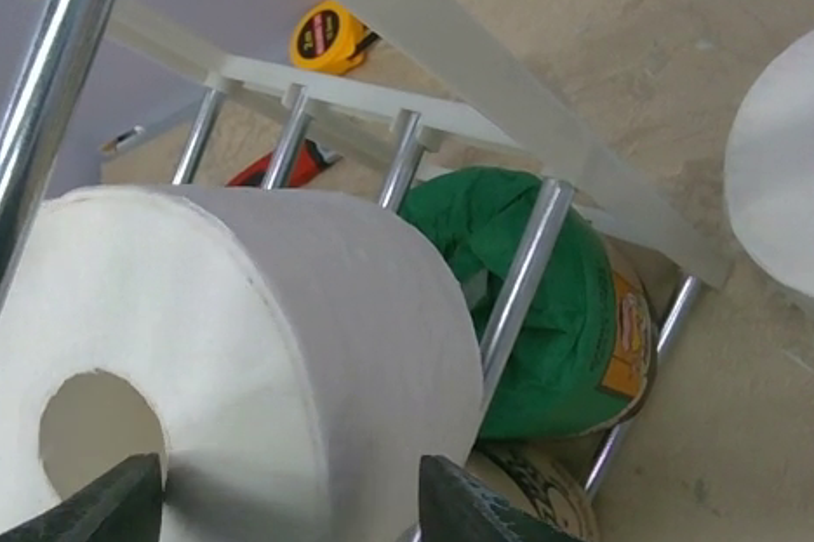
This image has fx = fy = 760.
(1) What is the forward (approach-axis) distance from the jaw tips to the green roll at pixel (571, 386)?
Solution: That'd be 8.3 cm.
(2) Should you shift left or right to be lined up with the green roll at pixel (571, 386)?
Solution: I'm going with right.
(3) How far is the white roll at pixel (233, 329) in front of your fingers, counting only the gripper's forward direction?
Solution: The white roll at pixel (233, 329) is 1.0 cm ahead.
